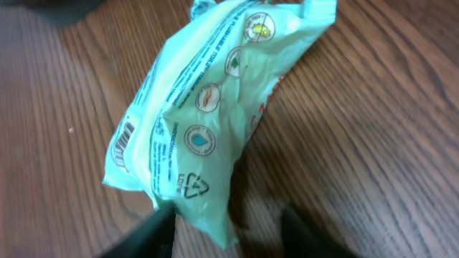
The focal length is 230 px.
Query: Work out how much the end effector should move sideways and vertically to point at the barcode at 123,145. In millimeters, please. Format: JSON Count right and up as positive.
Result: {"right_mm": -43, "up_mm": 25}
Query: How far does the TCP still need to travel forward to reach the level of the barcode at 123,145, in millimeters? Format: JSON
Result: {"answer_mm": 12}
